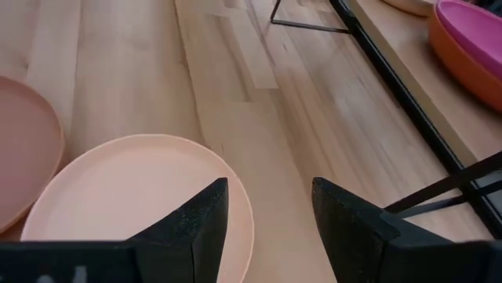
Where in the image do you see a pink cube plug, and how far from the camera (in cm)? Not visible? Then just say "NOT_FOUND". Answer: NOT_FOUND
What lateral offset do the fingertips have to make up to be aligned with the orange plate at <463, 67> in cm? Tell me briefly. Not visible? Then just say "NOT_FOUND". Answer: 18.8 cm to the right or so.
